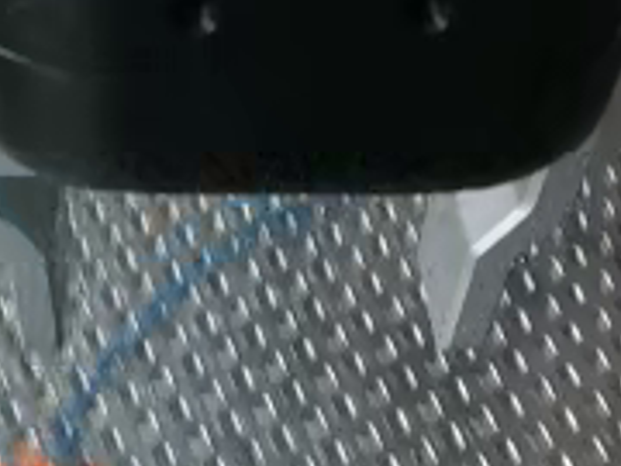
I'm wondering how far the spot at 312,281 is from the spot at 398,443. In inches, please.
=> 3.1 inches
Guess how far the spot at 312,281 is from the lens. In inches, please.
=> 17.2 inches
What's the distance to the spot at 232,326 from the camera position in inches?
=> 16.4 inches
Which one's nearer, the spot at 588,236 or the spot at 67,374?
=> The spot at 67,374
